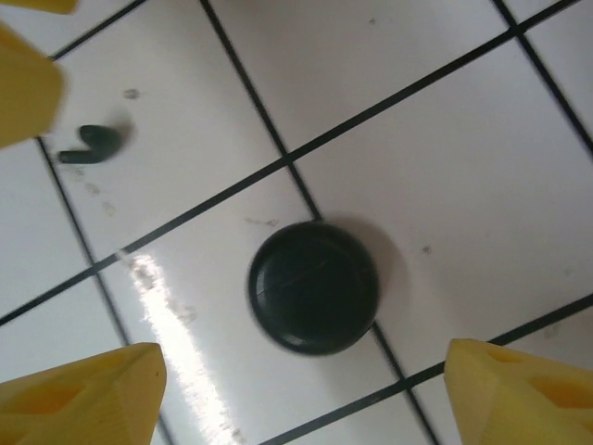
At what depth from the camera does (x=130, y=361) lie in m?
0.079

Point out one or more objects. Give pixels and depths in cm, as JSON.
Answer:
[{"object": "round black charging case", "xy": [313, 287], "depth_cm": 12.8}]

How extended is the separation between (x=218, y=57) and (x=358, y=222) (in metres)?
0.094

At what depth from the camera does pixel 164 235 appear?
0.159 m

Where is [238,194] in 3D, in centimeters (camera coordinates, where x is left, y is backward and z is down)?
(2.4, -15.4, -1.4)

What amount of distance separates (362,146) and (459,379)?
0.091 m

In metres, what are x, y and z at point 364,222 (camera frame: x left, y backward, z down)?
(-0.027, -0.145, -0.001)

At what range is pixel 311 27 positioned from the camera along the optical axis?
0.499 feet

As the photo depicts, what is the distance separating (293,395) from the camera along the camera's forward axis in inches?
5.76

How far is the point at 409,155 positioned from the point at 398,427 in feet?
0.345

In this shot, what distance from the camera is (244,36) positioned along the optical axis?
0.515 ft

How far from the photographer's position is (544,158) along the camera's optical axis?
13.4 centimetres

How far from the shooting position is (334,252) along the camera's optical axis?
128 millimetres

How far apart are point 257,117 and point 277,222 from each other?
0.045 metres

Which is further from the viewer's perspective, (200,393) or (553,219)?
(200,393)

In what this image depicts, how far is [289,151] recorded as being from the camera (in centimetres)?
15.1

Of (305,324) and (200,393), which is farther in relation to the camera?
(200,393)
